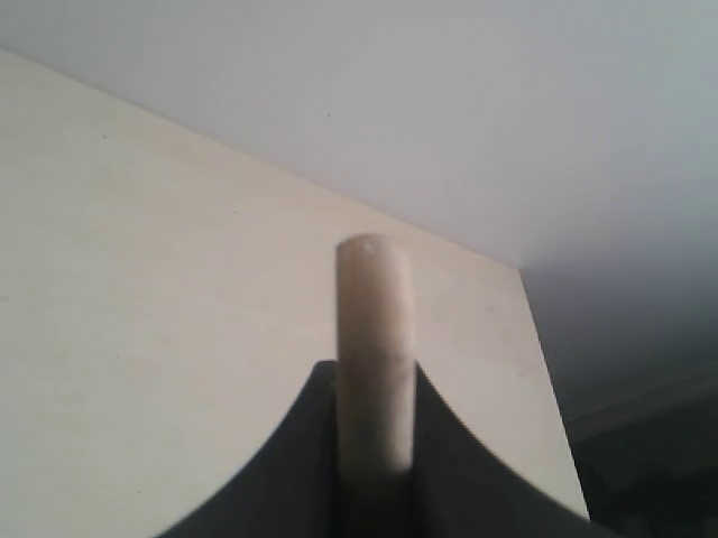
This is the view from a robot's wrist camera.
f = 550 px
Operator: What is the distance between the camera and the point at (150, 99)?
Robot: 465 millimeters
Operator: What is the distance between the point at (430, 46) and the point at (530, 479), measured point to point?
Robot: 392 millimeters
Operator: If I'm looking through this camera, how far away is the point at (604, 155)?
Robot: 532 millimeters
Operator: How far apart are the point at (210, 195) and the point at (477, 182) in real space, point to point?
Robot: 265 millimeters
Operator: In this picture, how far from the camera is the point at (477, 182)?
Robot: 562 millimeters
Operator: I'd like the distance from the camera to the point at (635, 222).
Robot: 625 millimeters
